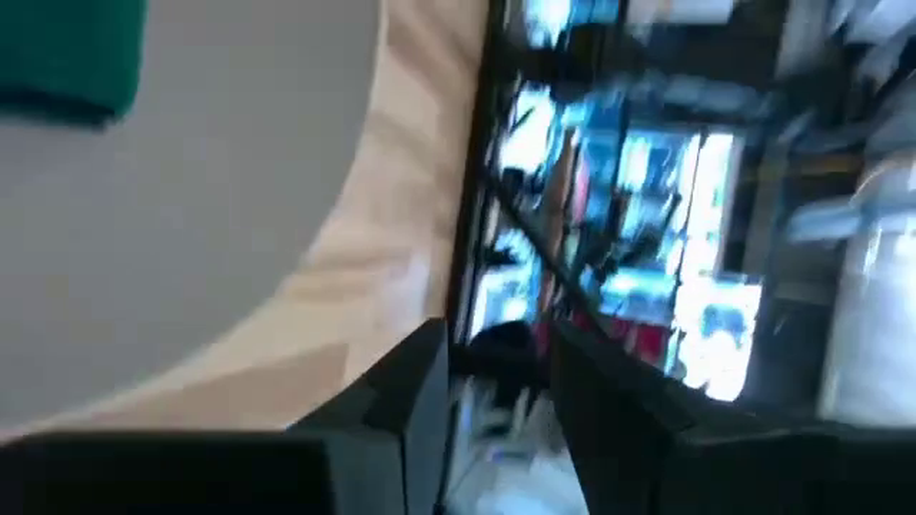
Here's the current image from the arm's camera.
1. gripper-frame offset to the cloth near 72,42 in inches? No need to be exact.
5 inches to the left; 3 inches up; 2 inches forward
